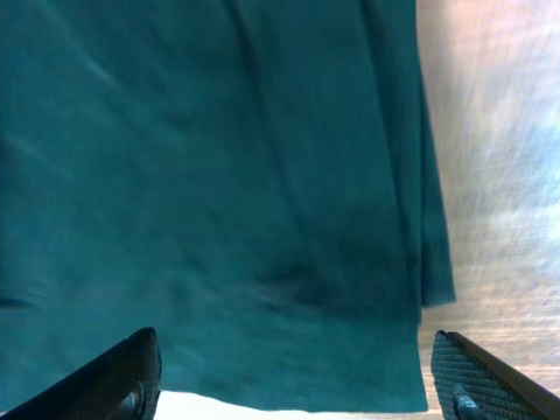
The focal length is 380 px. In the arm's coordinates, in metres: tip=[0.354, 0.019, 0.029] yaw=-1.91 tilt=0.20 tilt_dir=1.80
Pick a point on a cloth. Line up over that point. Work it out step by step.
Cloth: pixel (187, 188)
Going straight down, the gripper lands at: (322, 259)
Offset right in the picture ≈ -0.046 m
Offset up in the picture ≈ 0.020 m
Picture right, in the arm's axes = (cos(yaw), sin(yaw)) = (cos(-1.91), sin(-1.91)) = (-0.333, -0.943)
Picture up, in the arm's axes = (-sin(yaw), cos(yaw)) = (0.943, -0.333)
Move = offset right × picture right + offset up × picture up = -0.046 × (-0.333, -0.943) + 0.020 × (0.943, -0.333) = (0.034, 0.037) m
Target = tip + move = (0.354, 0.019) + (0.034, 0.037) = (0.388, 0.056) m
Length of the move = √(0.034² + 0.037²) = 0.050 m
Lined up before moving (within 0.02 m)? 0.050 ≥ 0.02, so no
